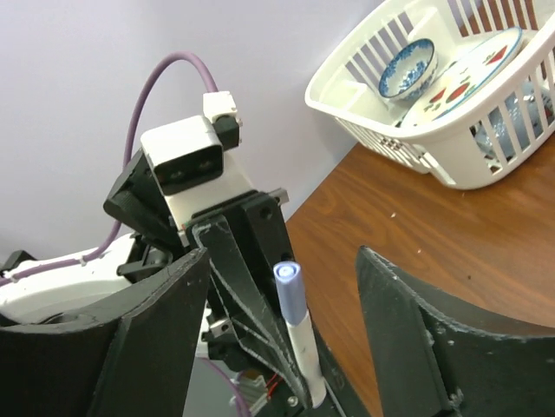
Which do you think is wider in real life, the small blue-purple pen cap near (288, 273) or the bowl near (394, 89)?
the bowl
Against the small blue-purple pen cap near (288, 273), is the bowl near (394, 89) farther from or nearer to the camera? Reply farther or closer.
farther
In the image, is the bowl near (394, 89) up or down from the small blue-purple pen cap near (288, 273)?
up
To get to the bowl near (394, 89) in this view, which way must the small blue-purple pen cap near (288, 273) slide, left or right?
right
